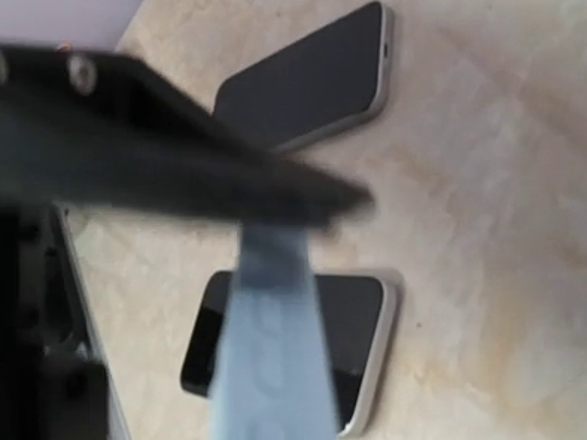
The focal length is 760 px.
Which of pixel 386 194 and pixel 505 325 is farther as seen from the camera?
pixel 386 194

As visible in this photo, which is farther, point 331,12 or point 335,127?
point 331,12

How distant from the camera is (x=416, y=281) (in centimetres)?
32.1

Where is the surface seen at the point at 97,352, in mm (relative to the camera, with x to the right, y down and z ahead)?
(-138, 94, 524)

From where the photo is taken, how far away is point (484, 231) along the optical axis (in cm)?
30.1

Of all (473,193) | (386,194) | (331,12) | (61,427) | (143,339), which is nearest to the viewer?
(61,427)

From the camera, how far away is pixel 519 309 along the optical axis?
0.276 meters

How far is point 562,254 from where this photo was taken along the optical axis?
270mm

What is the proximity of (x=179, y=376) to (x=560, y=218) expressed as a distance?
23.6 centimetres

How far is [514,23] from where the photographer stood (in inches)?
12.84

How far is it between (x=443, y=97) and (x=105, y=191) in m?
0.271

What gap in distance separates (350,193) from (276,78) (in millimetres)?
359

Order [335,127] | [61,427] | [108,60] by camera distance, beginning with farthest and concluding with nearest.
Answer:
[335,127]
[61,427]
[108,60]

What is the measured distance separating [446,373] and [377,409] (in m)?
0.037

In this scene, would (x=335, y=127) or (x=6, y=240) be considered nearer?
(x=6, y=240)

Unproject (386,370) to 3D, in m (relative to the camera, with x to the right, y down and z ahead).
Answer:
(0.039, 0.063, 0.316)

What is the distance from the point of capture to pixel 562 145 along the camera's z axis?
28.5 cm

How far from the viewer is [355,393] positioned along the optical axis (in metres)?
0.312

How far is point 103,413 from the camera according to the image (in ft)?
0.550

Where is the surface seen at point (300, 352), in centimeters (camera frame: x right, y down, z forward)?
(0.1, 1.4, 7.7)

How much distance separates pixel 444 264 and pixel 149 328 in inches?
9.16

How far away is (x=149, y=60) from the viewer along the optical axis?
2.111 feet

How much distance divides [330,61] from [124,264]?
22.5cm
